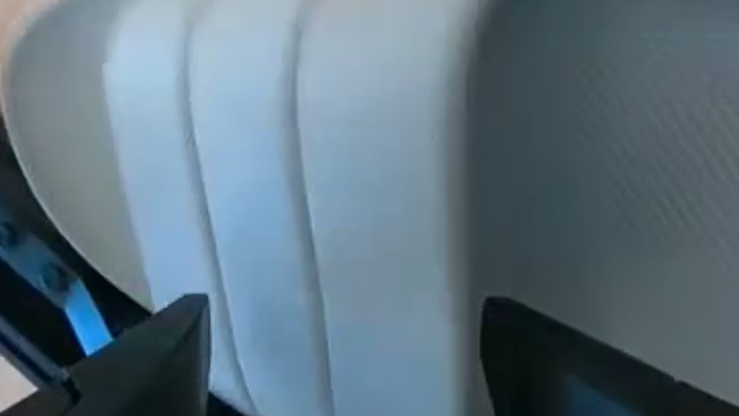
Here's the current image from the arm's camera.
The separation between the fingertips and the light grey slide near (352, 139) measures 1.4 in.
